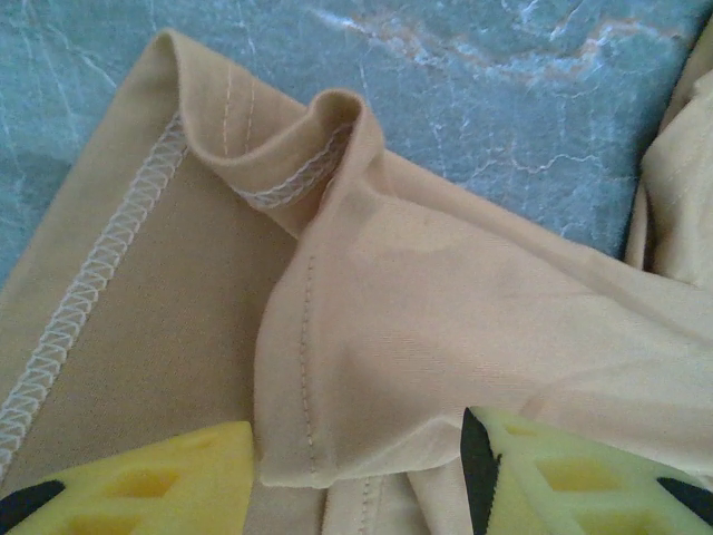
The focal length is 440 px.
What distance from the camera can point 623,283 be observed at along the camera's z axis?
0.486 feet

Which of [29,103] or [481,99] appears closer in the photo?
[29,103]

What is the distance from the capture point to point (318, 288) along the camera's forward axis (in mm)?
102

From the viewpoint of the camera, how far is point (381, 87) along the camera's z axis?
0.112 m

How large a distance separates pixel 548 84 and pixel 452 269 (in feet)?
0.235

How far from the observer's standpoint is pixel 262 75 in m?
0.099

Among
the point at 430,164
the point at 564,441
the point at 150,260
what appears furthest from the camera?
the point at 430,164

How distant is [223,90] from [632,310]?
143mm

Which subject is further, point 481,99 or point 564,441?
point 481,99

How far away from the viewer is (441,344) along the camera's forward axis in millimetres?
114

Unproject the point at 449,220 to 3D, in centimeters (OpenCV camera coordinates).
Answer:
(2.6, -1.3, 11.7)

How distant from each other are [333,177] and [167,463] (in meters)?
0.066

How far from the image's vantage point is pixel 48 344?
88 mm

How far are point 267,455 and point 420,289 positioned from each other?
54 millimetres

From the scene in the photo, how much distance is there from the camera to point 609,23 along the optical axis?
0.479ft

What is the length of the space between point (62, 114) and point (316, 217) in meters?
0.054

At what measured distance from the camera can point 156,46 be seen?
88mm

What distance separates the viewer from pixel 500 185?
5.31 inches

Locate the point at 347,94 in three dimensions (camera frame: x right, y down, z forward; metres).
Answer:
(-0.001, -0.038, 0.096)

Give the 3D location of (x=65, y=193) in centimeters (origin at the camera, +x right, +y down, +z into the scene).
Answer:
(-5.6, -1.5, 8.5)

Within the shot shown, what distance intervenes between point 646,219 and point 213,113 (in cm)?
15.7

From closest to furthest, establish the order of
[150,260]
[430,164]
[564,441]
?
[564,441] < [150,260] < [430,164]
